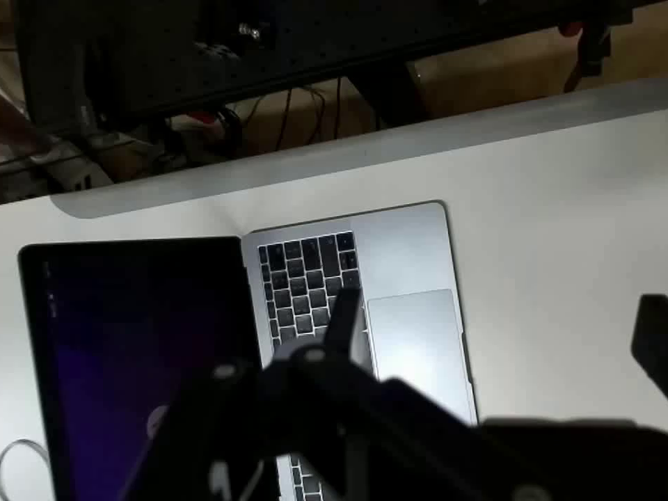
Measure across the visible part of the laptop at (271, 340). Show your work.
Physical span ≈ 34.0 cm
Edge pixels: (37, 377), (460, 312)
Span in pixels = √((460 − 37)² + (377 − 312)²) = 428 px
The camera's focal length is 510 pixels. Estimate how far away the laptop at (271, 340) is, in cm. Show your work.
Depth = focal length × physical span ÷ span in pixels = 510 × 34.0 ÷ 428 = 40.5 cm
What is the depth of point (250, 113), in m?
1.26
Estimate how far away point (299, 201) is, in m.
0.53
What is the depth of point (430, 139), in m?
0.50
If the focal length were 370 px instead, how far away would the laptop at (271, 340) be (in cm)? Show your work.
Depth = focal length × physical span ÷ span in pixels = 370 × 34.0 ÷ 428 = 29.4 cm
